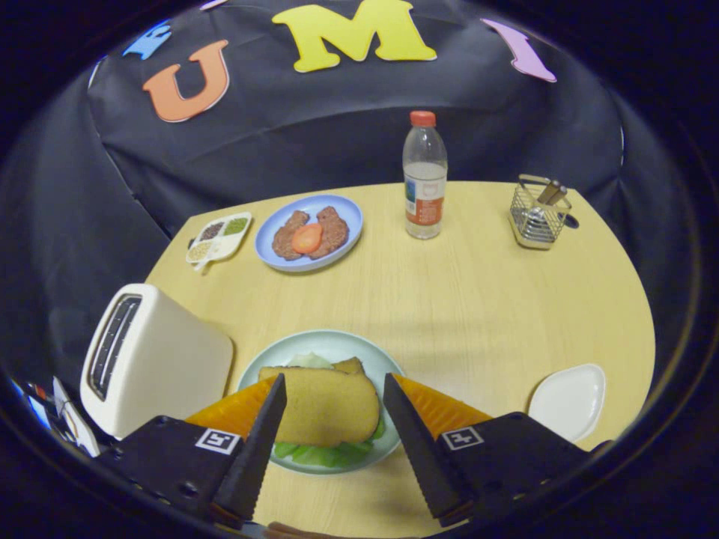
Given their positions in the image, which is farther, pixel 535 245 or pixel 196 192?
pixel 196 192

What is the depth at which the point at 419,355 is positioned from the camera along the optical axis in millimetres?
270

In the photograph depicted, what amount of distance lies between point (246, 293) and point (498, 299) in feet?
1.32

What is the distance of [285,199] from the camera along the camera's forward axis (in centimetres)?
57.0

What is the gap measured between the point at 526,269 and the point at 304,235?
1.288 feet

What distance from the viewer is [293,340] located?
0.28 meters

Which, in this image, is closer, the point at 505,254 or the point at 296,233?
the point at 505,254

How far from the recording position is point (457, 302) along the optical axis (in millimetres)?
315

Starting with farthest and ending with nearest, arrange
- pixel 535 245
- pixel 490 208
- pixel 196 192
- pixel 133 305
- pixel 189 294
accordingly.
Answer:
pixel 196 192
pixel 490 208
pixel 189 294
pixel 535 245
pixel 133 305

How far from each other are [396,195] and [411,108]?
0.29m

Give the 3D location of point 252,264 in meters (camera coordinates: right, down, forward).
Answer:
(-0.203, -0.011, 0.430)

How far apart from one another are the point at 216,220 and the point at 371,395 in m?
0.58

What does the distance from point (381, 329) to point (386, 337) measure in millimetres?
16

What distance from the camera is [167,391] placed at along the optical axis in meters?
0.16

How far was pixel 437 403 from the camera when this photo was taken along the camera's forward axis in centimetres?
10.0

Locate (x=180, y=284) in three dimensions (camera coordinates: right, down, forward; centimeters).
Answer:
(-39.5, 3.5, 42.5)

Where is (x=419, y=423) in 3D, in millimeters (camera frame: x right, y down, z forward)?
(29, 77, 83)

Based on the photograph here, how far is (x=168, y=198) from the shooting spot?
64.7cm

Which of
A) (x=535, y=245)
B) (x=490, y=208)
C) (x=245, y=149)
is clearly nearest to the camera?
(x=535, y=245)

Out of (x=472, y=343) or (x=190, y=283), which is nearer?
(x=472, y=343)

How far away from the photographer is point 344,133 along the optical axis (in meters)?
0.54

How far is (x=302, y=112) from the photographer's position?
1.597ft

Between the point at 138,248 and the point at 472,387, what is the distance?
1.07 m
